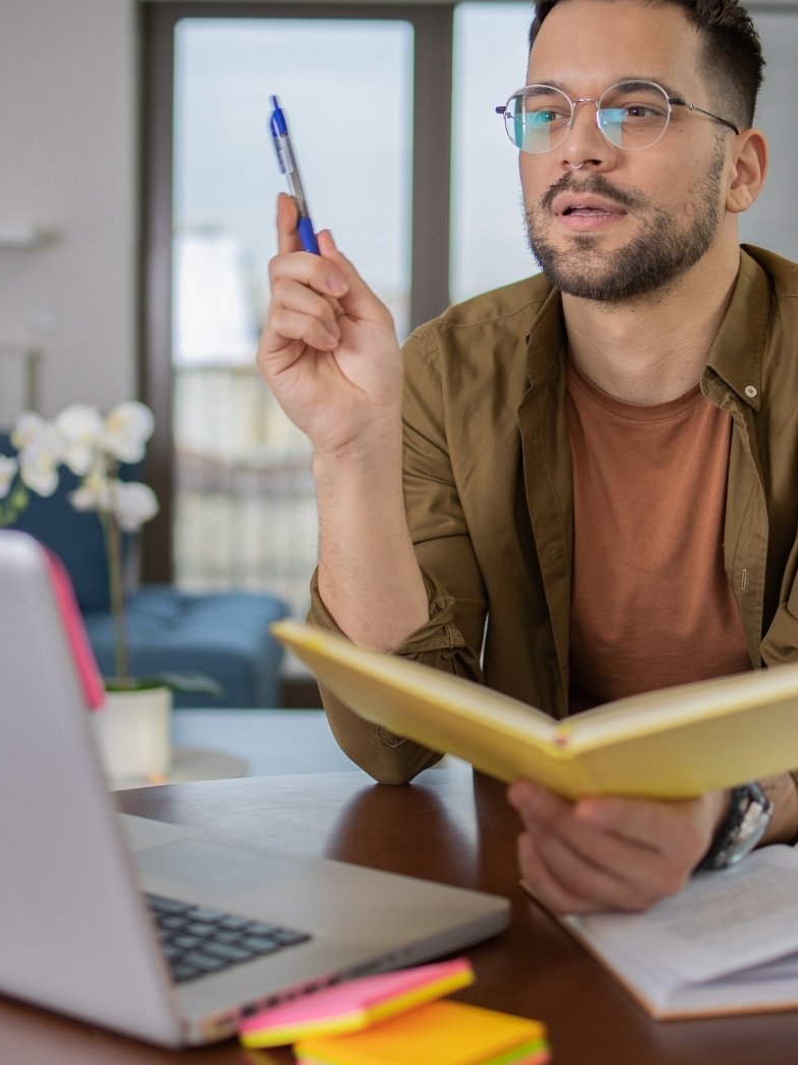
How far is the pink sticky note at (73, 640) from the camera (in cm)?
56.3
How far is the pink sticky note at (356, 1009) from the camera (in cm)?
61.1
